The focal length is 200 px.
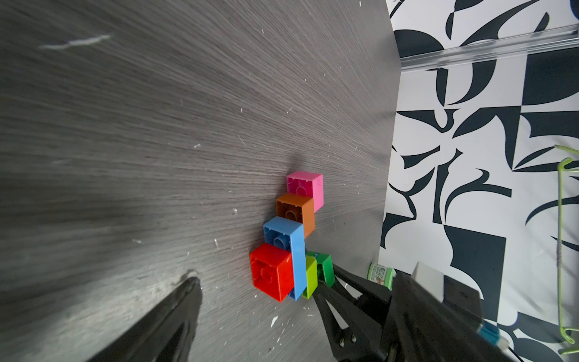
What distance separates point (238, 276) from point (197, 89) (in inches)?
5.24

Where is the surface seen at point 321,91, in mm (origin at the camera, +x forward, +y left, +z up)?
(246, -32, 93)

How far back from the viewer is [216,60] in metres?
0.130

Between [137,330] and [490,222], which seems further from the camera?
[490,222]

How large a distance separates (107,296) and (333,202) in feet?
0.847

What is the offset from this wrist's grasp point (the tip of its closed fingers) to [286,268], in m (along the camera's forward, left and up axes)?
(0.065, 0.007, -0.020)

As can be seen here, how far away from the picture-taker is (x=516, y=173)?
0.520 metres

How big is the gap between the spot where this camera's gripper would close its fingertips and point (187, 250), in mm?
75

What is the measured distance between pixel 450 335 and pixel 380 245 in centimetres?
68.9

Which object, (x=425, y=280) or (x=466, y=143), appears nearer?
(x=425, y=280)

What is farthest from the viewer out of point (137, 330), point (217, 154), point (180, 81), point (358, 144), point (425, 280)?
point (358, 144)

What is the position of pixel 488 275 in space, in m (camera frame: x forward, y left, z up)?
(0.529, -0.507, -0.250)

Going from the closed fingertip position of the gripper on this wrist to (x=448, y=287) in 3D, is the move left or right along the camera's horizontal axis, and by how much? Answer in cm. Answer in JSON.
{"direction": "right", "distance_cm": 11.7}

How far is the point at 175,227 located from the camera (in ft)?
0.391

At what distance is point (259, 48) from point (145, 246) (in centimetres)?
14.7

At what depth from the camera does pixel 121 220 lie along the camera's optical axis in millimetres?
98

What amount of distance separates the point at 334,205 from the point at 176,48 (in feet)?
0.865

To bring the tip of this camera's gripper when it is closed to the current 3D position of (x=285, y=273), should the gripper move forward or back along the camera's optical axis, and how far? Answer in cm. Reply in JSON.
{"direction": "forward", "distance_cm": 6.6}

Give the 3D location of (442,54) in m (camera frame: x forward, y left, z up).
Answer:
(0.619, -0.452, 0.343)

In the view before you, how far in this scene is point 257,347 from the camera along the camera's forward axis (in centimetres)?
19.2

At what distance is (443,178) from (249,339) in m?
0.657

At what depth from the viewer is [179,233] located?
4.77 inches

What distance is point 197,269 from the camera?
0.439ft

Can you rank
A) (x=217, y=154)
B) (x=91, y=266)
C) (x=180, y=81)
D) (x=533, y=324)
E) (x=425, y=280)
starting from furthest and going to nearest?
(x=533, y=324), (x=425, y=280), (x=217, y=154), (x=180, y=81), (x=91, y=266)

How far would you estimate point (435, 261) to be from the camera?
597 mm

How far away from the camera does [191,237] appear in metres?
0.128

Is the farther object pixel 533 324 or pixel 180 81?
pixel 533 324
